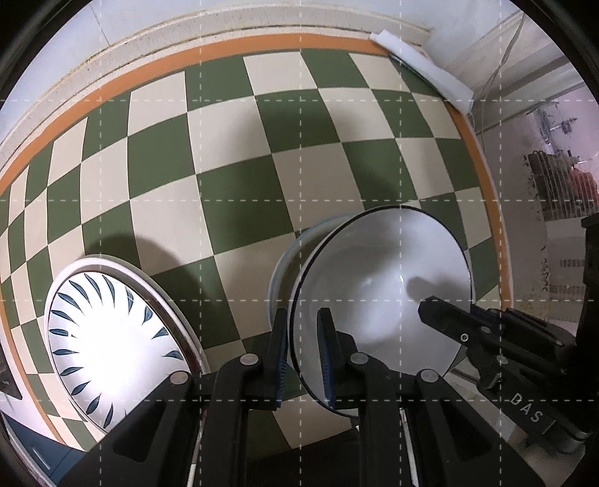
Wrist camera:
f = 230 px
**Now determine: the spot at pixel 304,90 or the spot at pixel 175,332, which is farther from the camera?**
the spot at pixel 304,90

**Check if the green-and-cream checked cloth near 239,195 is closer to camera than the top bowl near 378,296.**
nope

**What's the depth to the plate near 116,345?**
approximately 0.156 metres

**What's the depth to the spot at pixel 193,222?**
approximately 0.193 metres

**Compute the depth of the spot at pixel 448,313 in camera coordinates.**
approximately 0.114 metres

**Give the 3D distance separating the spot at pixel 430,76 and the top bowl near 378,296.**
approximately 0.363 metres

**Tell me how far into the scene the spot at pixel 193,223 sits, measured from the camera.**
approximately 0.193 metres

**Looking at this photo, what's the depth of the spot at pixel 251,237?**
approximately 0.203 metres

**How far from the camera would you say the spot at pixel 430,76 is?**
approximately 0.242 metres

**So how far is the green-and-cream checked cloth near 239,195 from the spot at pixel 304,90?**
approximately 0.149 metres

